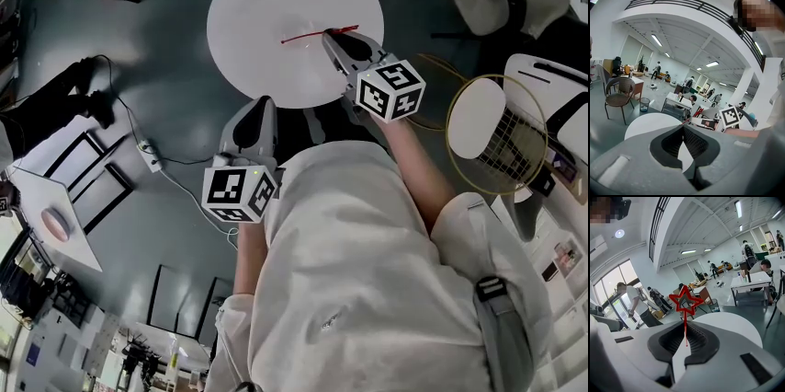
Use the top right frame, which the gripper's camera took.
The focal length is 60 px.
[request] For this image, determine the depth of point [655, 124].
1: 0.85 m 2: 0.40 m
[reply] 2
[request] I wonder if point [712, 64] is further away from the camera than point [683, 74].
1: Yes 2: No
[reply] 2
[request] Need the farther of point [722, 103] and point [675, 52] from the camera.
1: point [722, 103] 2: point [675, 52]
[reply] 1
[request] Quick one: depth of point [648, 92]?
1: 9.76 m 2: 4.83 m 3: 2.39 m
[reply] 3
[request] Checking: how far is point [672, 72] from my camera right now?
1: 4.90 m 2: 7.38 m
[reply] 1
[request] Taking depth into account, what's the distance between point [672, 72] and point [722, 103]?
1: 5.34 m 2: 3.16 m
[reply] 1
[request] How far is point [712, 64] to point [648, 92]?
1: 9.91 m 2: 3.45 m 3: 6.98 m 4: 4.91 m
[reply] 2
